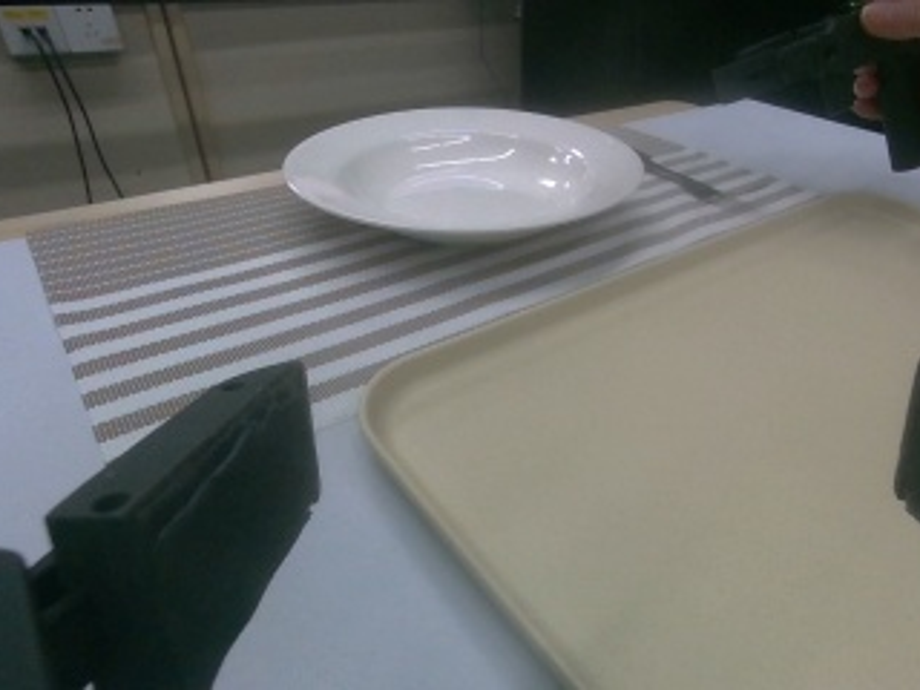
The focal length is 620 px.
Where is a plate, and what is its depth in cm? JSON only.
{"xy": [435, 173], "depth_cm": 42.5}
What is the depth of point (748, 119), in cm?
61.3
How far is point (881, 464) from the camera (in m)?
0.221
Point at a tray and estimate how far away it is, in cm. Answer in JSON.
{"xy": [639, 444], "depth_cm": 22.5}
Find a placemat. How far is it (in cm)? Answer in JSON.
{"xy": [211, 288], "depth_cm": 30.6}
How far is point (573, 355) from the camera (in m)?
0.267
